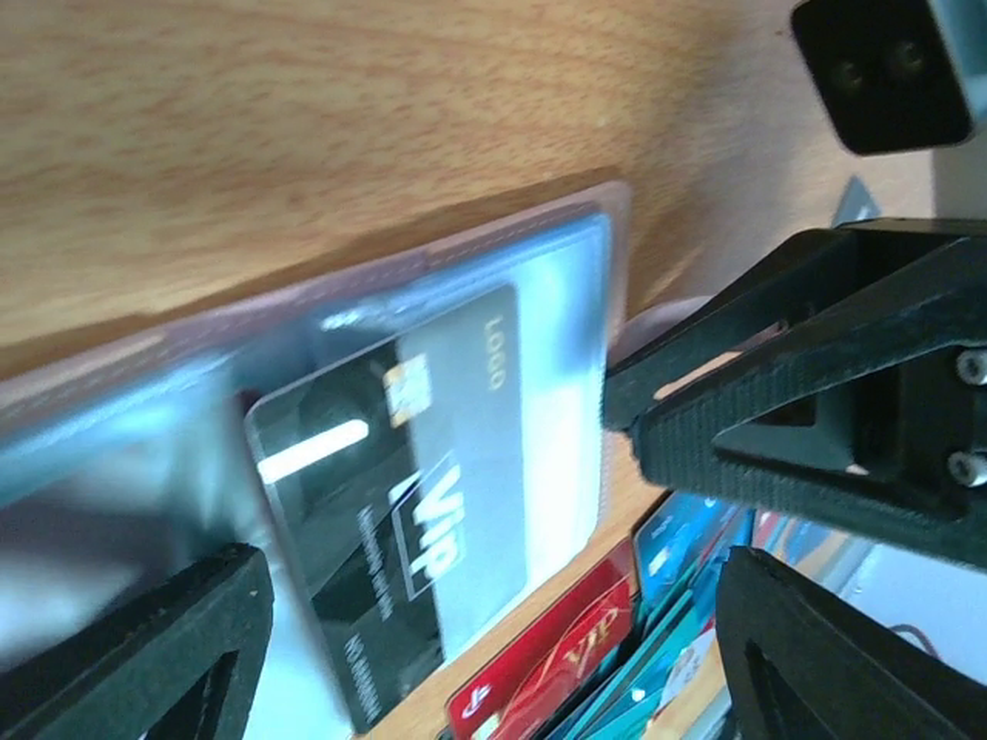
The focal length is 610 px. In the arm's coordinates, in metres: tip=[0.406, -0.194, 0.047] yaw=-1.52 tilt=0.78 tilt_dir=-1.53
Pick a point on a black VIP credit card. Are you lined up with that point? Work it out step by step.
Black VIP credit card: pixel (389, 454)
Going straight down, the gripper lands at: (396, 504)
Gap right in the picture ≈ 0.000 m
Gap up in the picture ≈ 0.012 m
Picture right, in the arm's axes = (cos(yaw), sin(yaw)) = (cos(-1.52), sin(-1.52)) = (0.051, -0.999)
Picture up, in the arm's axes = (-sin(yaw), cos(yaw)) = (0.999, 0.051)
Move = gap right × picture right + gap up × picture up = 0.000 × (0.051, -0.999) + 0.012 × (0.999, 0.051) = (0.012, 0.001) m
Goal = tip + move = (0.406, -0.194) + (0.012, 0.001) = (0.418, -0.193) m
Length of the move = √(0.012² + 0.001²) = 0.012 m
Lined up (within 0.02 m)? 0.012 < 0.02, so yes
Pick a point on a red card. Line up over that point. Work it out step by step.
Red card: pixel (478, 705)
Going straight down, the gripper lands at: (396, 504)
Gap right in the picture ≈ 0.030 m
Gap up in the picture ≈ -0.100 m
Picture right, in the arm's axes = (cos(yaw), sin(yaw)) = (cos(-1.52), sin(-1.52)) = (0.051, -0.999)
Picture up, in the arm's axes = (-sin(yaw), cos(yaw)) = (0.999, 0.051)
Move = gap right × picture right + gap up × picture up = 0.030 × (0.051, -0.999) + (-0.100) × (0.999, 0.051) = (-0.098, -0.035) m
Goal = tip + move = (0.406, -0.194) + (-0.098, -0.035) = (0.308, -0.229) m
Length of the move = √((-0.098)² + (-0.035)²) = 0.104 m
Lined up already (within 0.02 m)? 0.104 ≥ 0.02, so no
